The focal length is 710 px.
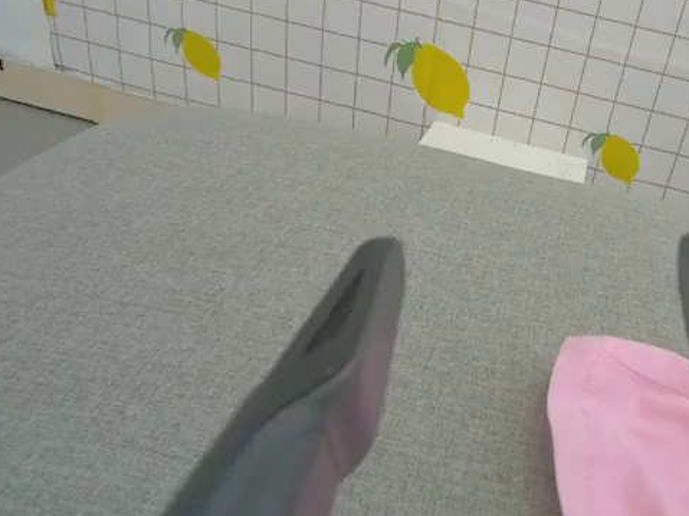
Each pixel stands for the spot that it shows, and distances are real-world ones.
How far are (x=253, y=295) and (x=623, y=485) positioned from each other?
0.555 feet

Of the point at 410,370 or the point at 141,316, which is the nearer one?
the point at 410,370

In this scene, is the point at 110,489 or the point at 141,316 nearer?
the point at 110,489

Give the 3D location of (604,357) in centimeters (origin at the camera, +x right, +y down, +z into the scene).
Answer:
(9.9, 3.9, 26.3)

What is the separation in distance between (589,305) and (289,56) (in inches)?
30.06

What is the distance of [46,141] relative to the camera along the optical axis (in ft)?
3.734

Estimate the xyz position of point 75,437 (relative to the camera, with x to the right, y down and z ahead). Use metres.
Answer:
(-0.086, 0.058, 0.259)

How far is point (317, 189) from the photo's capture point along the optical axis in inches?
15.58

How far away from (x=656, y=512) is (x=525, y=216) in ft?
0.631

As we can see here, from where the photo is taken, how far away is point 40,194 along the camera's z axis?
1.297 ft

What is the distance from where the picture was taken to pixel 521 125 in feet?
2.995

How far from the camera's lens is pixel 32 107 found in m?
1.225

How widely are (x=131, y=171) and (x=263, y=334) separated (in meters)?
0.163

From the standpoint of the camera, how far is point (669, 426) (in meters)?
0.242

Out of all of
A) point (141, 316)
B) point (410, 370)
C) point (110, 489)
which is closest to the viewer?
point (110, 489)

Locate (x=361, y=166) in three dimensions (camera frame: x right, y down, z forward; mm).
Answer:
(10, -54, 418)

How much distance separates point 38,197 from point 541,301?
0.256 m

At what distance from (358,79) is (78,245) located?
673 millimetres

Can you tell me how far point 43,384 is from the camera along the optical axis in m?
0.280

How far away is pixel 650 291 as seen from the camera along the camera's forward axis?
0.319 metres

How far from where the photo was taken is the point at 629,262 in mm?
338

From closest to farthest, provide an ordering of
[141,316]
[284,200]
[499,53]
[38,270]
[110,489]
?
[110,489] → [141,316] → [38,270] → [284,200] → [499,53]

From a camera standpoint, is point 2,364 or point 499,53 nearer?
point 2,364
